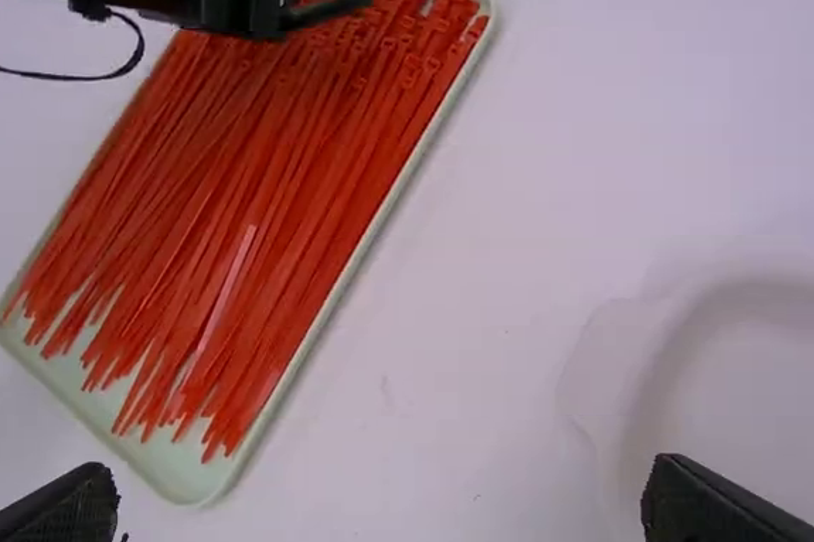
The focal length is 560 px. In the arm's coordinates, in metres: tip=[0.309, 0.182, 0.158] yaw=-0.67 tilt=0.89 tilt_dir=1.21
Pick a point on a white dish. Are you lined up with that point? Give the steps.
White dish: at (718, 350)
Going straight down, the gripper lands at: (528, 502)
Error right in the image ≈ 0.092 m
Error up in the image ≈ 0.064 m
Image right, in the arm's axes = (cos(yaw), sin(yaw)) = (cos(-0.67), sin(-0.67)) = (0.784, -0.621)
Image up, in the arm's axes = (-sin(yaw), cos(yaw)) = (0.621, 0.784)
Move = error right × image right + error up × image up = 0.092 × (0.784, -0.621) + 0.064 × (0.621, 0.784) = (0.112, -0.007) m
New position = tip + move = (0.309, 0.182) + (0.112, -0.007) = (0.421, 0.175) m
Distance to move = √(0.112² + (-0.007)²) = 0.112 m
Lined up (within 0.02 m)? 0.112 ≥ 0.02, so no
